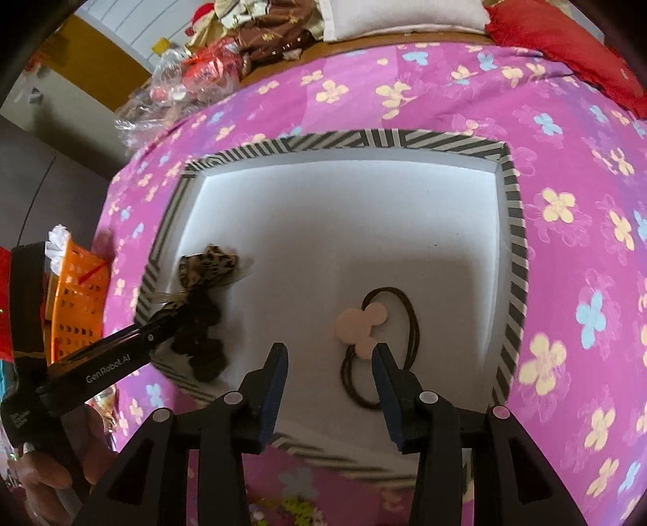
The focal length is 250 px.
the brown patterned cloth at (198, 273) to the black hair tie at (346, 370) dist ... 5.3 inches
